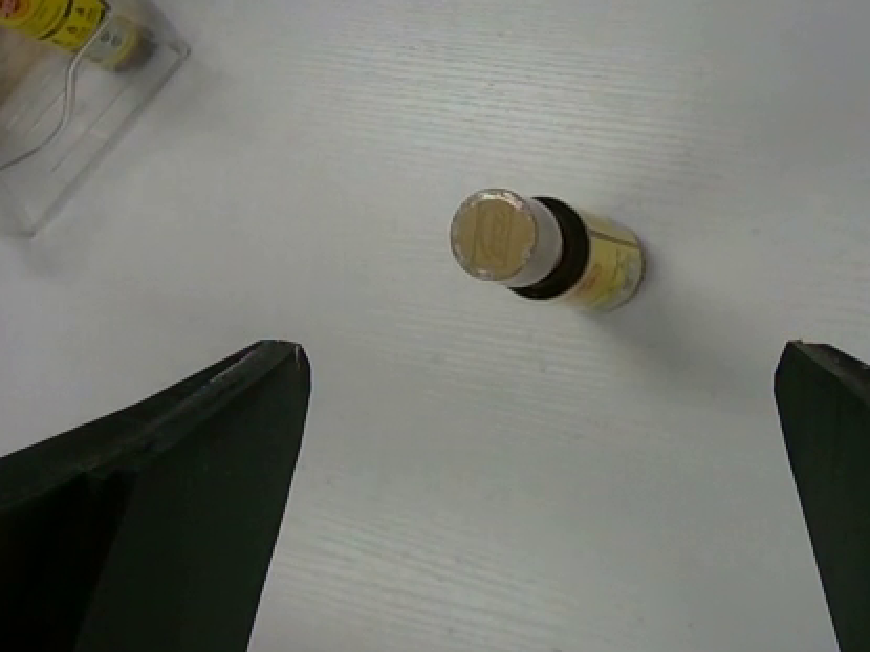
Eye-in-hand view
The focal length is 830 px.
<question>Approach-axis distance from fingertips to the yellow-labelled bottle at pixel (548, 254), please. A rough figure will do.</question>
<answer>Something like 0.08 meters.</answer>
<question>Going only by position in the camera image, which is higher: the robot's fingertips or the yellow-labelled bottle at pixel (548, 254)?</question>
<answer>The yellow-labelled bottle at pixel (548, 254) is higher in the camera image.</answer>
